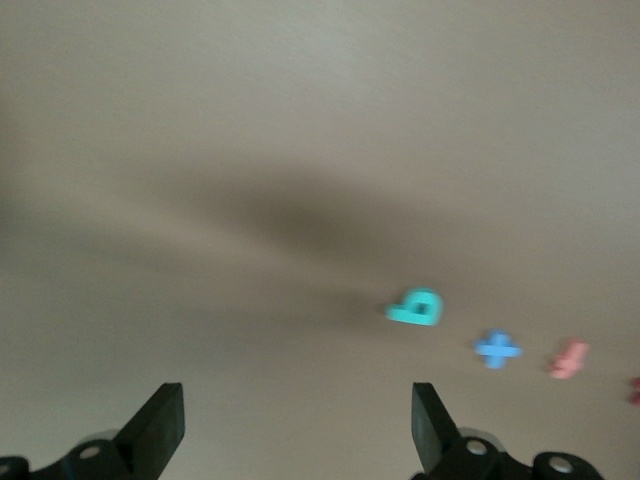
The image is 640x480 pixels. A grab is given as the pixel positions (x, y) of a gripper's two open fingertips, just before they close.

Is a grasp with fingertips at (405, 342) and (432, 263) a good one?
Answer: Yes

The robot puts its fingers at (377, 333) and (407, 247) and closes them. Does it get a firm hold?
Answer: No

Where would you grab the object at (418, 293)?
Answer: [[405, 332], [423, 273]]

